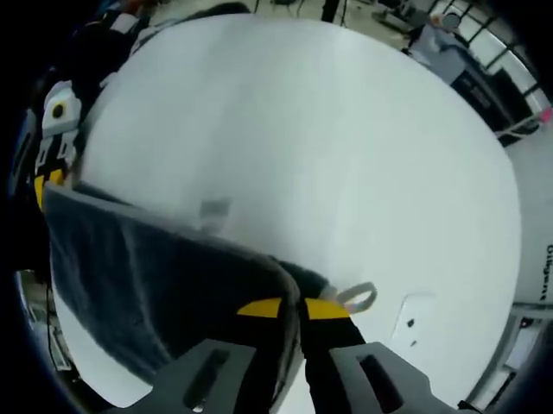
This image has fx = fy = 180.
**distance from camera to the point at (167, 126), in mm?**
140 mm

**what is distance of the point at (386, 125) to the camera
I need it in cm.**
16.2 cm

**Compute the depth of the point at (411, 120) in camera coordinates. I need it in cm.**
17.0 cm

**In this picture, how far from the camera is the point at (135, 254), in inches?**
4.6 in

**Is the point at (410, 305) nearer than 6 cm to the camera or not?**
no

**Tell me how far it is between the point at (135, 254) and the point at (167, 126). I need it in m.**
0.128 m

